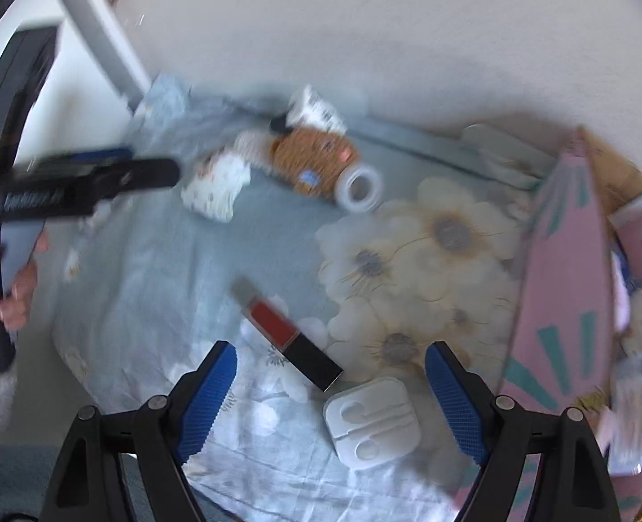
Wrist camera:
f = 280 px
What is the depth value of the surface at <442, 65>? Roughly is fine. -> Looks like 17 cm.
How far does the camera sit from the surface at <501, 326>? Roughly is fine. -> Roughly 17 cm from the viewpoint.
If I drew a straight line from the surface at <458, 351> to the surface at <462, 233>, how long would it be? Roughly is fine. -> roughly 9 cm
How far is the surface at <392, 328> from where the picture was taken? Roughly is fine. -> Looks like 18 cm.
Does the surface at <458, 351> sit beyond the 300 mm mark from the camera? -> no
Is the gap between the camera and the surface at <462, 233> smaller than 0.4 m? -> yes
